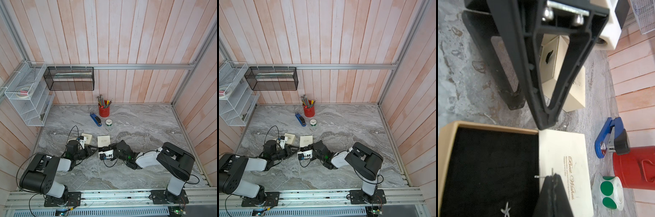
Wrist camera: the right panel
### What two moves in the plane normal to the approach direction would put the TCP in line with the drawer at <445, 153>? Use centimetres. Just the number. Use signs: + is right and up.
-6.5, +2.5

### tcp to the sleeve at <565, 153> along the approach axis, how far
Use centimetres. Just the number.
5.3

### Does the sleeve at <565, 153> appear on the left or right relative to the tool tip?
right

